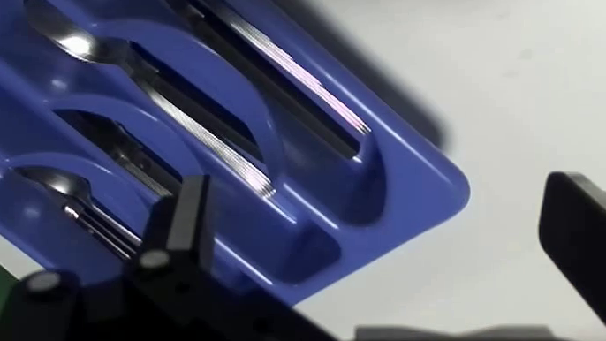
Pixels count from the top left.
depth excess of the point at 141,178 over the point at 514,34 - 0.114 meters
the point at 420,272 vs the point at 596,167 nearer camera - the point at 596,167
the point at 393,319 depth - 0.434 meters
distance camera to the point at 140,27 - 0.305 meters
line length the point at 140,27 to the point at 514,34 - 0.183 meters
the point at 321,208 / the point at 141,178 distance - 0.140 meters
